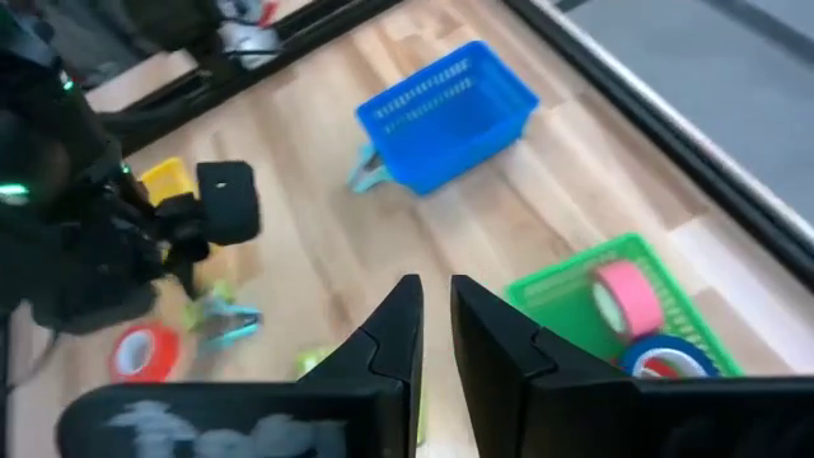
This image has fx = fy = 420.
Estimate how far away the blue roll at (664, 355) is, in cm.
27.0
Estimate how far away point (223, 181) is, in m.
0.27
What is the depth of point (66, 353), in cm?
46.2
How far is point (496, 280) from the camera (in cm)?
38.5
